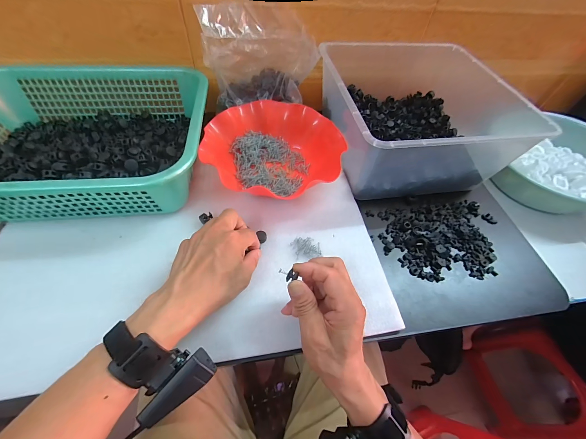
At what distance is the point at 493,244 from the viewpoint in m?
0.418

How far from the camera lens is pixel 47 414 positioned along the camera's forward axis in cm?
19.2

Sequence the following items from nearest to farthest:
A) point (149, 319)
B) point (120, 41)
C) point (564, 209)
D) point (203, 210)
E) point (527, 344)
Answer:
point (149, 319) → point (203, 210) → point (120, 41) → point (564, 209) → point (527, 344)

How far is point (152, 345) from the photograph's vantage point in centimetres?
22.4

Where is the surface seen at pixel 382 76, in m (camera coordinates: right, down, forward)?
(0.210, -0.336, 0.604)

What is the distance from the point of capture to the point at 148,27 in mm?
435

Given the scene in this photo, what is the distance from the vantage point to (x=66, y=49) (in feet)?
1.468

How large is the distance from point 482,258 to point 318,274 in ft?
0.988

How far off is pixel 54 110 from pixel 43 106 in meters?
0.016

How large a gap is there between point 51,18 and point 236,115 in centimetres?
32.1

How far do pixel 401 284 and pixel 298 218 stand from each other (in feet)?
0.591

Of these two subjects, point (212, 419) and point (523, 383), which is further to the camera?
point (523, 383)

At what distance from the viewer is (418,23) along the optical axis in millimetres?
501

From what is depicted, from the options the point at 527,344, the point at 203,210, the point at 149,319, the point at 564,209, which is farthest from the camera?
the point at 527,344

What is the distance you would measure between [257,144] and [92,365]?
380 mm

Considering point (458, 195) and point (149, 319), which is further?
point (458, 195)

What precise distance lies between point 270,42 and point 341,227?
1.202 ft

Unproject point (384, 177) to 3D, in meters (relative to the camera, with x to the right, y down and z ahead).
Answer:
(0.145, -0.066, 0.408)

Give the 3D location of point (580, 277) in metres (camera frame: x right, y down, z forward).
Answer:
(0.615, 0.124, 0.550)

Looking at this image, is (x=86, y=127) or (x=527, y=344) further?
(x=527, y=344)

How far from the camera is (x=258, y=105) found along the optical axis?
0.479 m

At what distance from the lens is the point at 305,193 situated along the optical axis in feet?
1.415

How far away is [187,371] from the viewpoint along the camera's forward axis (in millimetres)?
242
